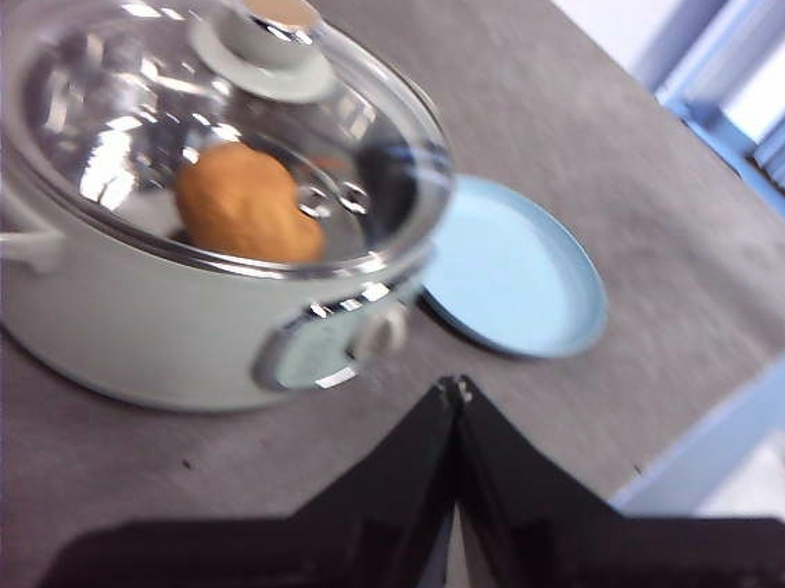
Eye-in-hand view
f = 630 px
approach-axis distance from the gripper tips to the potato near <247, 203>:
0.209 m
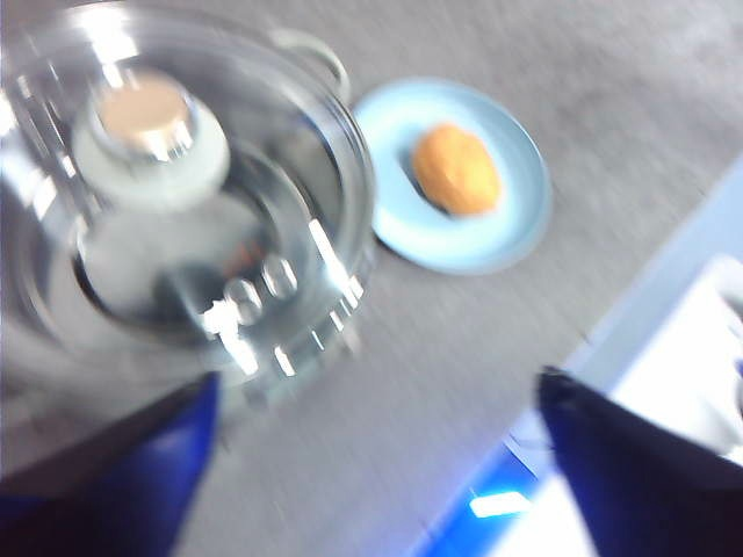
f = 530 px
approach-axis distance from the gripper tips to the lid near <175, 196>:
0.144 m
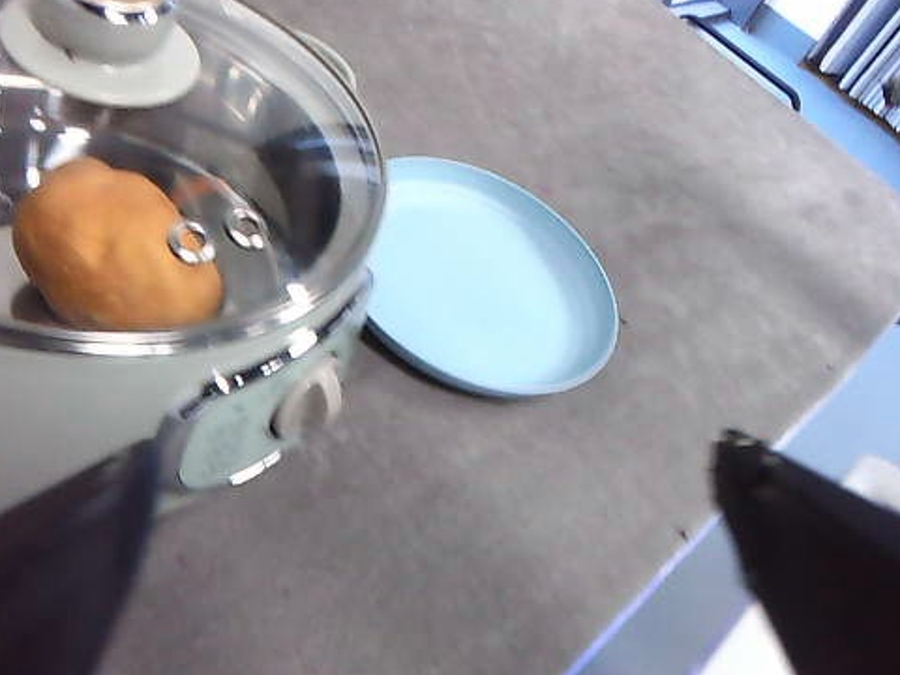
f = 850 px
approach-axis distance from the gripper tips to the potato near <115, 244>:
0.206 m
